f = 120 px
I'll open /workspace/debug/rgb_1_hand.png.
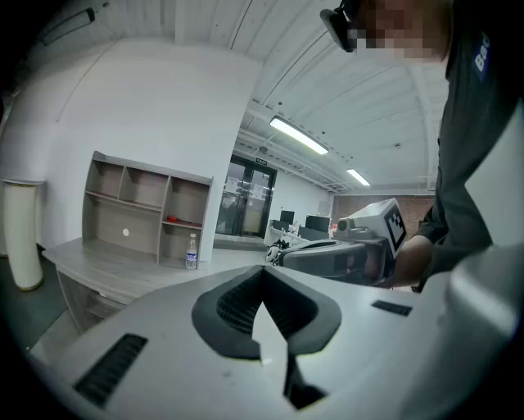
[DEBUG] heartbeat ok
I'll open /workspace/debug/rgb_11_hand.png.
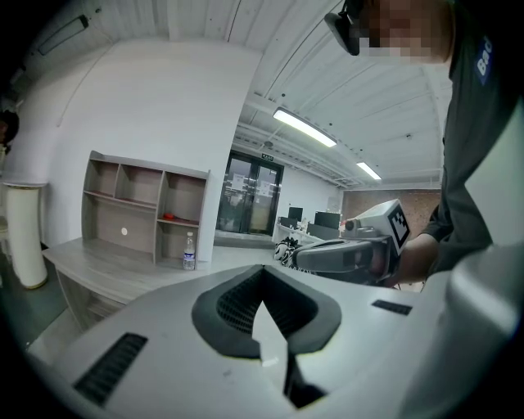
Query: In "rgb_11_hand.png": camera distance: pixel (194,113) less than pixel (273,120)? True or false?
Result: True
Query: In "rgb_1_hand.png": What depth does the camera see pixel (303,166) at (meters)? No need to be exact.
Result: 4.0 metres
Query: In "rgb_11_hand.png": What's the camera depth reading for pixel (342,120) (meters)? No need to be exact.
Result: 1.7 metres
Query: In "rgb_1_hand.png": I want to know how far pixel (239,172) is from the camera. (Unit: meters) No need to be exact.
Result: 3.7 metres
